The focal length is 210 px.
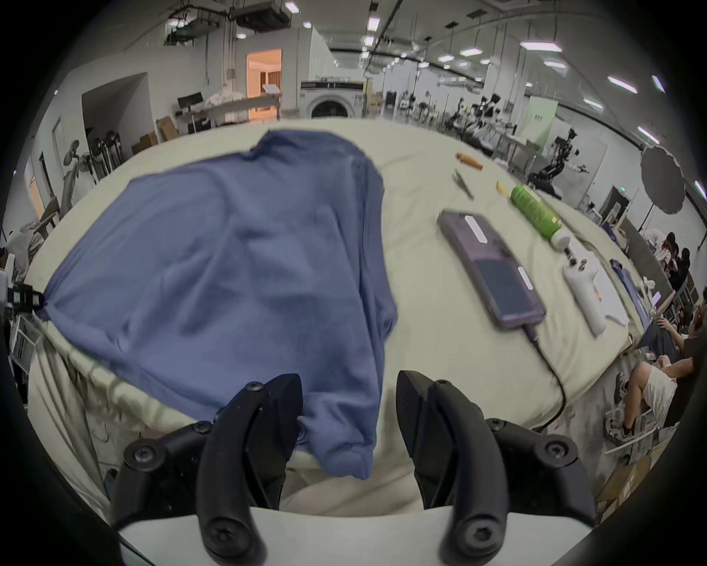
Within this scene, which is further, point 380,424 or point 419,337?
point 419,337

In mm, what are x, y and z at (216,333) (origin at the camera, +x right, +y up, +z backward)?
(-103, -38, -133)

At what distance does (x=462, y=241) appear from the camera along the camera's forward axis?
0.208 metres

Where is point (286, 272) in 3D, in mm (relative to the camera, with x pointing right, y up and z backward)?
(-56, 9, -168)

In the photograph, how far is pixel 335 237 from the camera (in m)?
0.192

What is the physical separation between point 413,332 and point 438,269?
0.076m

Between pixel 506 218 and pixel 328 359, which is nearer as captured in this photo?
pixel 328 359

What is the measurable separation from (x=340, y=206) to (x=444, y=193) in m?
0.200

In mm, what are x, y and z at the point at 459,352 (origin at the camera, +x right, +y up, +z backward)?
(79, -51, -139)

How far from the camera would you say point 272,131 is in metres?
0.315

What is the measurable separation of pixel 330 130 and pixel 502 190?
22.04 inches

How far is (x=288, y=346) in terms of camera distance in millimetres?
135

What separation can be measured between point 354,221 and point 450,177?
0.307 metres

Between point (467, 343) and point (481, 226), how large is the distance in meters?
0.169

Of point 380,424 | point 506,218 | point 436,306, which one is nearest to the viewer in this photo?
point 380,424

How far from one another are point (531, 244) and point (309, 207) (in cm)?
33.6

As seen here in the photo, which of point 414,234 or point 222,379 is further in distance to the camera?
point 414,234

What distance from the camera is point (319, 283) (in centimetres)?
15.9

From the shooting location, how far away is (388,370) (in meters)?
0.129

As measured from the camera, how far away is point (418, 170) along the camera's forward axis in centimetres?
37.1

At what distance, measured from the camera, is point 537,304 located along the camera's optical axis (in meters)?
0.159

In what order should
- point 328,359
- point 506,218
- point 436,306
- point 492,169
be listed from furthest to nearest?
point 492,169, point 506,218, point 436,306, point 328,359

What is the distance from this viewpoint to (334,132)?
560 mm
